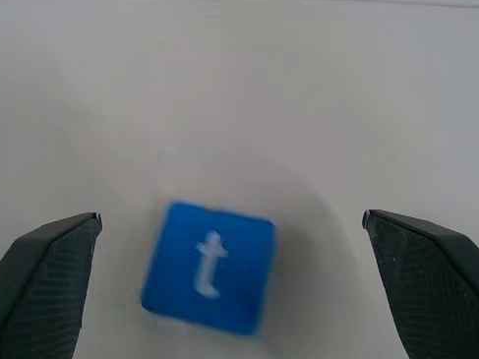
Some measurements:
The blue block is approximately 30 millimeters in width.
